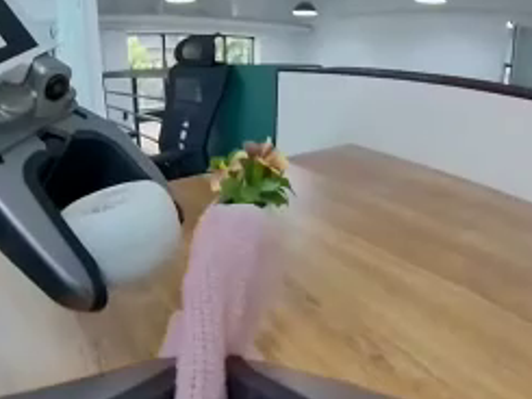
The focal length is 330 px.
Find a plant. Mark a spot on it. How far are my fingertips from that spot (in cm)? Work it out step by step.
Where the fingertips would meet: pixel (200, 351), depth ≈ 10.7 cm
Plant: pixel (250, 174), depth ≈ 38.5 cm
Ahead = object depth - fingertip depth = 38.5 - 10.7 = 27.8 cm
Right of the fingertips ≈ 4.3 cm
Down from the fingertips ≈ -8.0 cm
Distance = sqrt(ahead^2 + right^2 + down^2) = sqrt(27.8^2 + 4.3^2 + (-8.0)^2) = 29.2 cm
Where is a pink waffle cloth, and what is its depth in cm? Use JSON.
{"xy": [198, 348], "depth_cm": 9.3}
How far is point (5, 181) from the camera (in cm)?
15.0
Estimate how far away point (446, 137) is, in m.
0.74
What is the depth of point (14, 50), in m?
0.16
